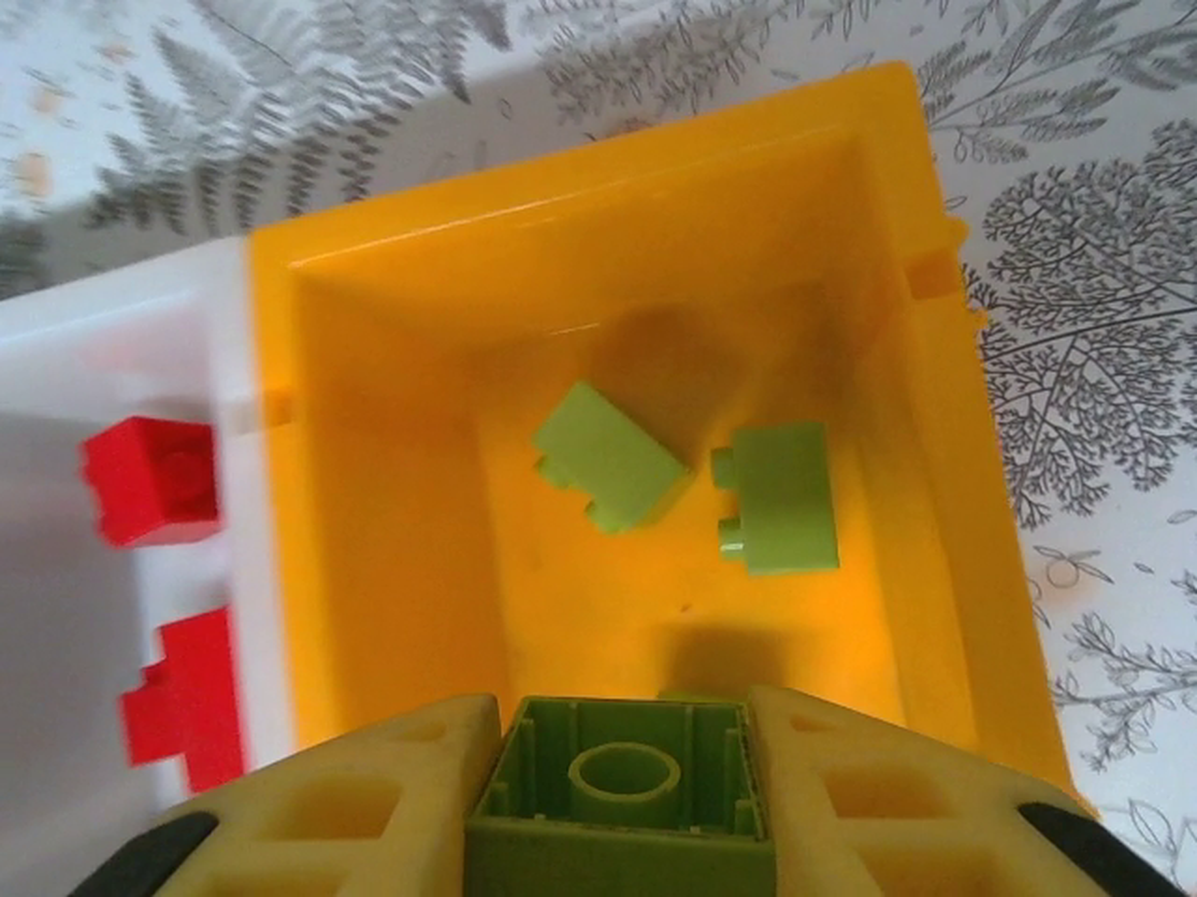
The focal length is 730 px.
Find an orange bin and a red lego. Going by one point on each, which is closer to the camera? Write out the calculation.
Orange bin: pixel (741, 266), depth ≈ 16.2 cm
Red lego: pixel (146, 468), depth ≈ 19.2 cm
Depths: 16.2 < 19.2
Answer: orange bin
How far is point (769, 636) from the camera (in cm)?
18.2
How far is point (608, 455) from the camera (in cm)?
16.2
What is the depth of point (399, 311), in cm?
15.3
